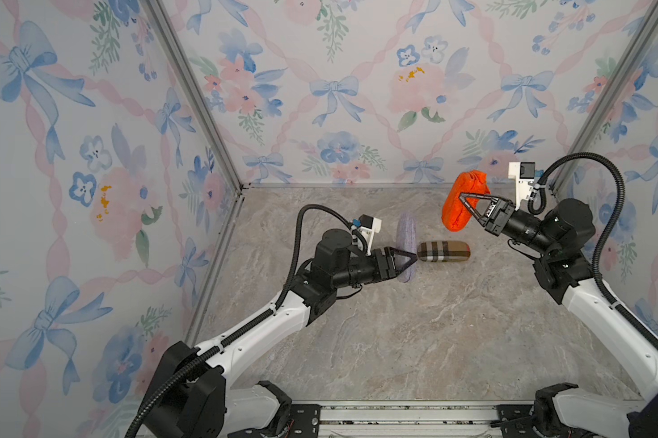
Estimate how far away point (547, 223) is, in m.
0.577
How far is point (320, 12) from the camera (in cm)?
83.5
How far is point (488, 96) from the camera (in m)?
1.004
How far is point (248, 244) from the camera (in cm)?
107.6
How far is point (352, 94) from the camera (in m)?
1.000
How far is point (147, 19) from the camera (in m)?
0.790
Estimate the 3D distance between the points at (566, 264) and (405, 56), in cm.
67.4
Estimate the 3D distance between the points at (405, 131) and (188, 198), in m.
0.692
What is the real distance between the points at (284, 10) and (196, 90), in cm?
35.1
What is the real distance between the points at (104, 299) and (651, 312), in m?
1.236
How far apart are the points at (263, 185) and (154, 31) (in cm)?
56.3
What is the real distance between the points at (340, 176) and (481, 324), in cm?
70.0
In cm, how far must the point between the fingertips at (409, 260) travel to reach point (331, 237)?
21.2
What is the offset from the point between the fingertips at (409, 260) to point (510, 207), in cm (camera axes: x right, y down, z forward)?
16.8, -11.4, -15.4
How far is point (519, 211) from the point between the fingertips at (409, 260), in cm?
25.5
